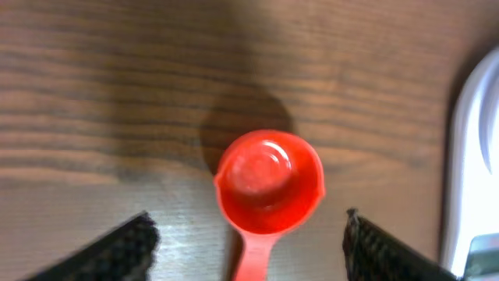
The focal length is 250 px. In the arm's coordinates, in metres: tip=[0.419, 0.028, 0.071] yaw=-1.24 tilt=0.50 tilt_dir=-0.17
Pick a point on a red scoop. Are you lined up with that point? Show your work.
Red scoop: at (269, 178)
Where the gripper would land: (225, 197)
Error right in the picture ≈ 0.035 m
Error up in the picture ≈ 0.006 m
Picture right, in the arm's axes = (cos(yaw), sin(yaw)) = (cos(-1.24), sin(-1.24)) = (0.325, -0.946)
Picture up, in the arm's axes = (-sin(yaw), cos(yaw)) = (0.946, 0.325)
Move = error right × picture right + error up × picture up = 0.035 × (0.325, -0.946) + 0.006 × (0.946, 0.325) = (0.017, -0.031) m
Goal = tip + move = (0.419, 0.028) + (0.017, -0.031) = (0.436, -0.003) m
Length of the move = √(0.017² + (-0.031)²) = 0.035 m
Lined up (within 0.02 m)? 0.035 ≥ 0.02, so no
